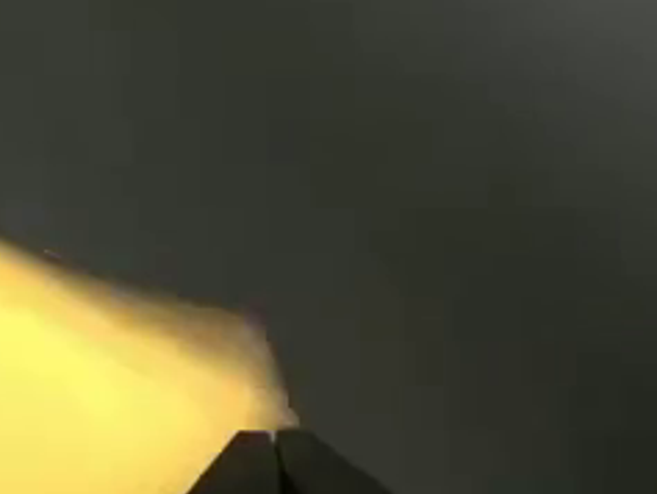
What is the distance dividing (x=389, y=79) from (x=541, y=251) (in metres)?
0.042

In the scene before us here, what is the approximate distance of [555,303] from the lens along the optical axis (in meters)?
0.145

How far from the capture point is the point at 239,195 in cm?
14.9

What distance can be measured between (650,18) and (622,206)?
0.158 ft

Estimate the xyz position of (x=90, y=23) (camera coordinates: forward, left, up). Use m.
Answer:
(0.169, 0.045, 0.042)

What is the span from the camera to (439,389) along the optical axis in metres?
0.134

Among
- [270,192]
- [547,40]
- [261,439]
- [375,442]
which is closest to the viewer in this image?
[261,439]

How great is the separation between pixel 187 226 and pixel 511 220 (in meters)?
0.052

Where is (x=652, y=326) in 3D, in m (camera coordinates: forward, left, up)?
(0.145, -0.048, -0.012)

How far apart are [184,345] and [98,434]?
18 millimetres

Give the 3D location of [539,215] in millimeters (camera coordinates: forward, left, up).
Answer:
(155, -33, 5)

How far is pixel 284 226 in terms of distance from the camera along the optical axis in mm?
147

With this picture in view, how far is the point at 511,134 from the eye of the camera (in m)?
0.164

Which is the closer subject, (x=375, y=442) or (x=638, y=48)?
(x=375, y=442)

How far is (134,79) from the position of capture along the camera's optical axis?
0.530 feet

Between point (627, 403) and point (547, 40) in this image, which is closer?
point (627, 403)

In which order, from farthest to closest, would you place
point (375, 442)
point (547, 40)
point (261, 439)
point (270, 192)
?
point (547, 40)
point (270, 192)
point (375, 442)
point (261, 439)

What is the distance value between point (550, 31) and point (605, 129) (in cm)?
2.5

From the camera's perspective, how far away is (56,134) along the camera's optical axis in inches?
6.00

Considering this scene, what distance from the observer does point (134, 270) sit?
13.9cm

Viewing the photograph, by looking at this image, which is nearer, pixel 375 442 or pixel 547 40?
pixel 375 442

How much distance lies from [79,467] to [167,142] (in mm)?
61

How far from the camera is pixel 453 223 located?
15.2 cm
